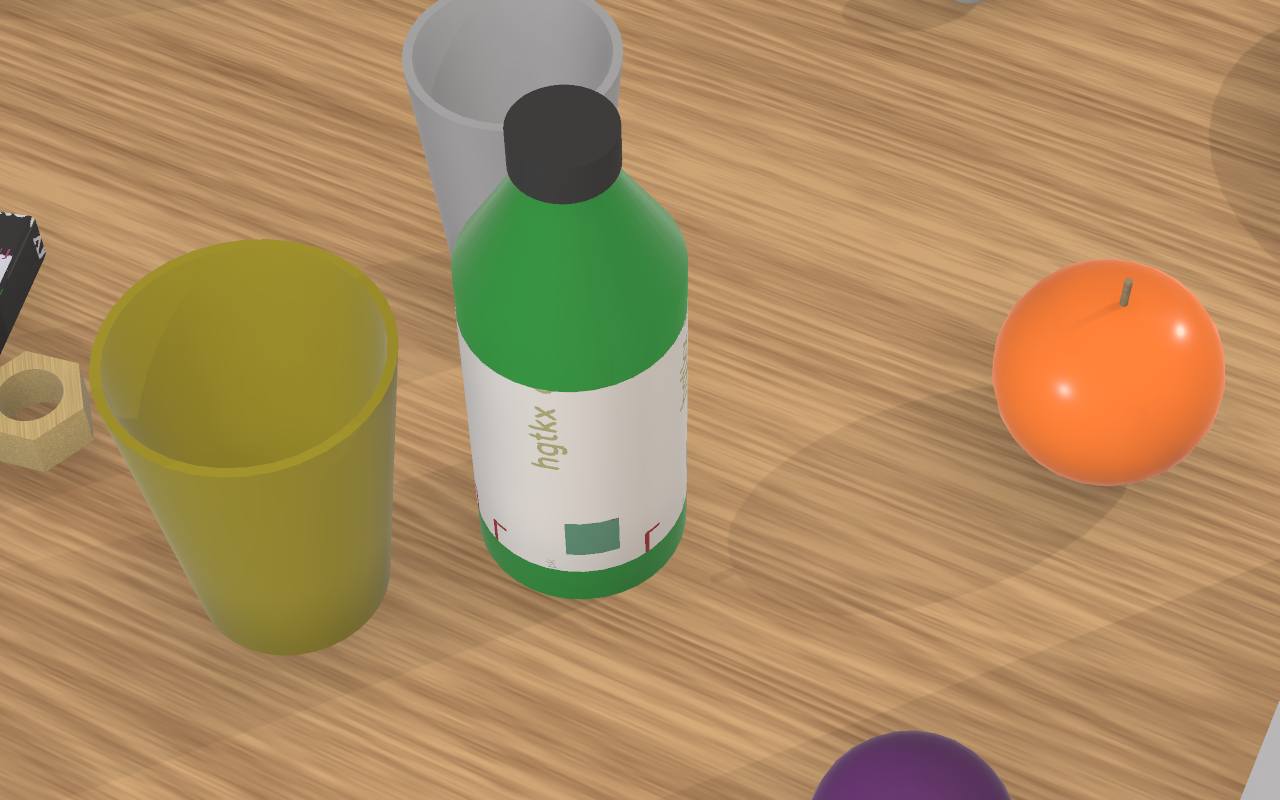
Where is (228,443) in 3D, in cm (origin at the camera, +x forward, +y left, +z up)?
(69.3, 12.3, -1.3)

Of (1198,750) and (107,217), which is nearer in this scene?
(1198,750)

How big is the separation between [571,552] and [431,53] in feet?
0.526

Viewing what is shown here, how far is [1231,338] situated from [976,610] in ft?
0.461

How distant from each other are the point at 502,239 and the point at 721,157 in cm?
22.4

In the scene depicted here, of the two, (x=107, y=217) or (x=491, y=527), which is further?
(x=107, y=217)

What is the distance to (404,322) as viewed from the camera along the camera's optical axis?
0.767 metres

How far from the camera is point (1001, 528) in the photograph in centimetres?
71.3

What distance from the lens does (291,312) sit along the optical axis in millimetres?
662

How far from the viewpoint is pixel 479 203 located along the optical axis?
2.309ft

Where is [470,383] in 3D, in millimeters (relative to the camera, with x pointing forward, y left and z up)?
(644, 47, 5)

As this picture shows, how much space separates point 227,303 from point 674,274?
0.133 metres

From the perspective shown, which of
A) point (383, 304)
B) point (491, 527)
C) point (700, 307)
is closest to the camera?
point (383, 304)

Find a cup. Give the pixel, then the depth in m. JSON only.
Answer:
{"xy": [254, 397], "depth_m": 0.686}

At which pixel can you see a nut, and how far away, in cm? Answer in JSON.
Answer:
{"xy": [51, 429], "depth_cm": 72.0}

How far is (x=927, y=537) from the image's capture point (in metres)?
0.711

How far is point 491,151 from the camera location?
2.232ft

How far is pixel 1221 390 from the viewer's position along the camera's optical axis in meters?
0.696

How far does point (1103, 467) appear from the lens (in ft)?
2.264
